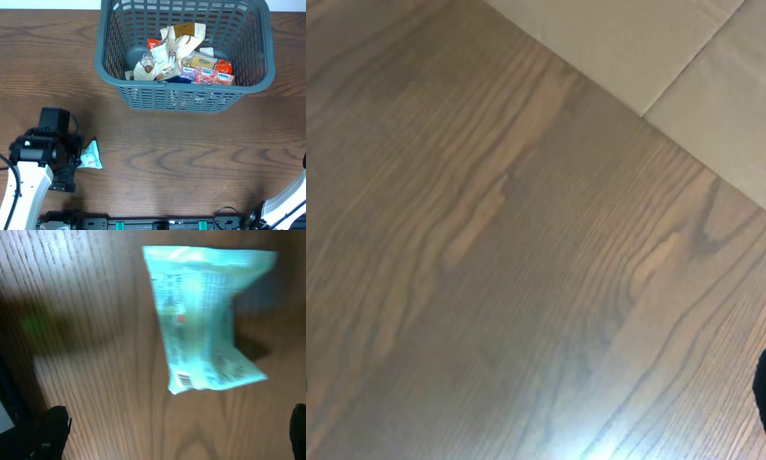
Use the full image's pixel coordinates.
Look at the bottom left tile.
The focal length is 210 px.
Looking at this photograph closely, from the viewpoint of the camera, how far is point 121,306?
173 millimetres

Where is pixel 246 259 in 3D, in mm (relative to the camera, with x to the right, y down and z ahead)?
(61, -56, 129)

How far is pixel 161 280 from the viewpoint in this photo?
145 millimetres

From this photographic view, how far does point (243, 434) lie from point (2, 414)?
0.249 metres

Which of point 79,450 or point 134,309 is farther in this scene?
point 79,450

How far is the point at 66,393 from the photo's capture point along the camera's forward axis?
0.212 m

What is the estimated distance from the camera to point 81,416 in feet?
0.738

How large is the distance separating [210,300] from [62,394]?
0.556ft

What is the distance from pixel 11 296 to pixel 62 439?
13.0 cm

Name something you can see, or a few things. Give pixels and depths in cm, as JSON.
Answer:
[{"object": "teal pack", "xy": [206, 319], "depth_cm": 13.3}]

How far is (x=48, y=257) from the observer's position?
0.157m

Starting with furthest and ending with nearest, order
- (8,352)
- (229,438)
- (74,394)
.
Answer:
(229,438)
(74,394)
(8,352)

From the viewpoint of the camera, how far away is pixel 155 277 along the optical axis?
0.148 metres

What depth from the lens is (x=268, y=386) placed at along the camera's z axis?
0.687ft

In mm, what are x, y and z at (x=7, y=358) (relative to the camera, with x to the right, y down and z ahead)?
(-131, 12, 194)

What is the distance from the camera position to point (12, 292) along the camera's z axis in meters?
0.168

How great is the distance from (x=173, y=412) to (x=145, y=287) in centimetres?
13.6

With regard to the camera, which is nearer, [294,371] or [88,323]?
[88,323]
